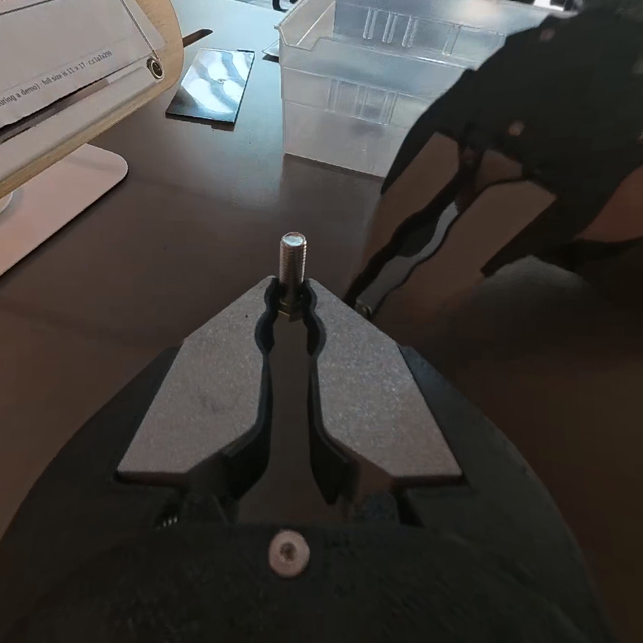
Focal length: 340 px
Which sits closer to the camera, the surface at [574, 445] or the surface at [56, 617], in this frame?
The surface at [56, 617].
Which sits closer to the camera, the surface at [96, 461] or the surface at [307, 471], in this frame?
The surface at [96, 461].
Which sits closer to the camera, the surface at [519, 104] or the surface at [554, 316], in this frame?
The surface at [519, 104].
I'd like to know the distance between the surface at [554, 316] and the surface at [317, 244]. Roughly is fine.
0.18 metres.
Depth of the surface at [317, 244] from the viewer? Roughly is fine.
0.27 metres.
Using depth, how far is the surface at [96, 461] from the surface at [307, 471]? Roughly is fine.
0.13 metres.
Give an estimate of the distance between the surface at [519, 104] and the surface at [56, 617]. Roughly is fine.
0.22 metres.
